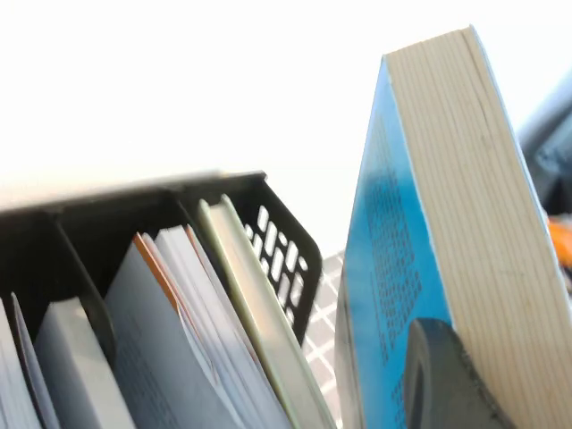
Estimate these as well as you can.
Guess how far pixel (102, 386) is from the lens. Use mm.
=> 274 millimeters
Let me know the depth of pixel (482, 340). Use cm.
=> 10.2 centimeters
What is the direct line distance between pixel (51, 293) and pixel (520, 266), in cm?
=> 29.1 centimeters
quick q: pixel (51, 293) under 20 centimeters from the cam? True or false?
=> False
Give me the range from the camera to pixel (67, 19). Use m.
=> 0.278 meters
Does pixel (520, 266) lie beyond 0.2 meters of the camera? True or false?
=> False
